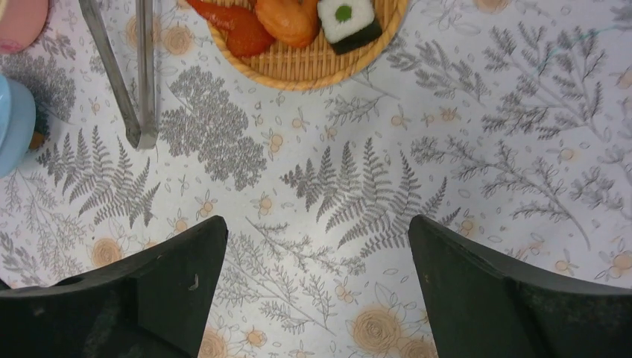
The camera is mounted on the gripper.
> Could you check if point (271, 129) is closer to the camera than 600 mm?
Yes
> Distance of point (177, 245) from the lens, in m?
0.104 m
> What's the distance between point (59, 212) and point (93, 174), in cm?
6.3 cm
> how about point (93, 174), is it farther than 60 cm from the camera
No
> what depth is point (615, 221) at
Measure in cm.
24.8 cm
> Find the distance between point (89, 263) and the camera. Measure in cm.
35.1 cm
